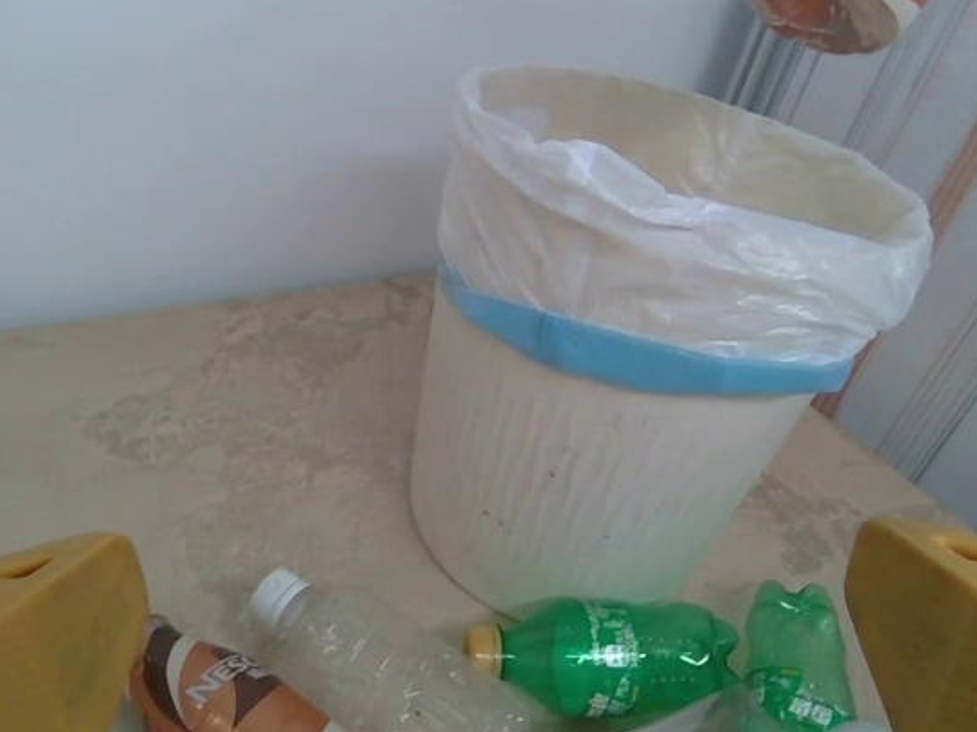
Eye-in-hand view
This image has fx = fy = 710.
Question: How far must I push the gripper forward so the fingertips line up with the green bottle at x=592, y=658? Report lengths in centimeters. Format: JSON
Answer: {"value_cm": 19.0}

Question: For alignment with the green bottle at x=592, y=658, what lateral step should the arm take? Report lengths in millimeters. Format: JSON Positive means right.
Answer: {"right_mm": 58}

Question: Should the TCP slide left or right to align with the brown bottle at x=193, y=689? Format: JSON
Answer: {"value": "left"}

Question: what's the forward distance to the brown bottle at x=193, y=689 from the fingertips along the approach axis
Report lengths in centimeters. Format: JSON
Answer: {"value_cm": 14.4}

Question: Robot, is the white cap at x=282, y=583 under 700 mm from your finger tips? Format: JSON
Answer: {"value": true}

